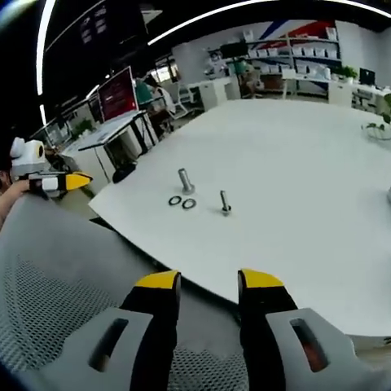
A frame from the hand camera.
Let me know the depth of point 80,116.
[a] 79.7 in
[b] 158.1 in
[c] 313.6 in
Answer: b
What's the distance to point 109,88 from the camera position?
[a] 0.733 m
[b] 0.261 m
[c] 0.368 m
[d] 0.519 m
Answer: a
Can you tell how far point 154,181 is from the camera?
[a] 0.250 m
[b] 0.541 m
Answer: b
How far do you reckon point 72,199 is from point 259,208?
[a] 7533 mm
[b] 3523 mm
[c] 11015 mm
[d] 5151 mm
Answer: b
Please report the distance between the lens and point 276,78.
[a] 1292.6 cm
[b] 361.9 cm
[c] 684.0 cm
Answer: b
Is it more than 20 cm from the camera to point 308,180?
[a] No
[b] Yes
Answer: b
